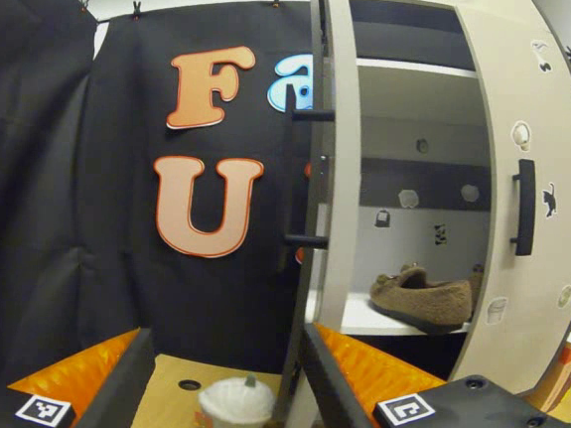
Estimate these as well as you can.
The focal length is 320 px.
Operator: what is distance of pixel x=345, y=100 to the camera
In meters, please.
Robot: 0.183 meters
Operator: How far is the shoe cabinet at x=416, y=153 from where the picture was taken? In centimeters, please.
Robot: 74.9 centimeters
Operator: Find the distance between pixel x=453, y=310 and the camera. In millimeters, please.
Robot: 396 millimeters
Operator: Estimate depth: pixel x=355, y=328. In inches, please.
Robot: 17.3 inches
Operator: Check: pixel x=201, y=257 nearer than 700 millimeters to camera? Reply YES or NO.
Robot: NO
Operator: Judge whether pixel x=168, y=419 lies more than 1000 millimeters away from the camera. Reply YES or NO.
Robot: NO
